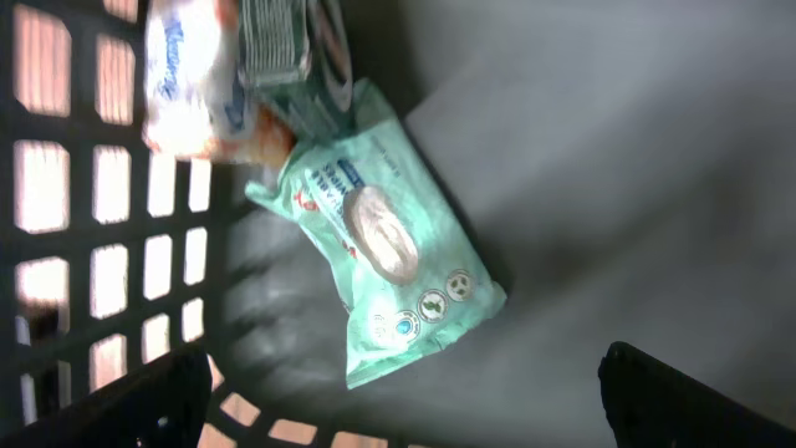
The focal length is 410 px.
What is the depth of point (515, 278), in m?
0.20
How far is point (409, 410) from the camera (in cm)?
21.5
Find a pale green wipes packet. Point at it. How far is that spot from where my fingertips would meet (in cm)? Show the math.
Where the fingertips would meet: pixel (397, 368), depth ≈ 9.5 cm
Pale green wipes packet: pixel (357, 193), depth ≈ 17.6 cm
Ahead = object depth - fingertip depth = 17.6 - 9.5 = 8.1 cm
Right of the fingertips ≈ -1.8 cm
Down from the fingertips ≈ -4.8 cm
Straight-line distance = sqrt(ahead^2 + right^2 + down^2) = sqrt(8.1^2 + (-1.8)^2 + (-4.8)^2) = 9.6 cm
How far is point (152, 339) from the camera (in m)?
0.17
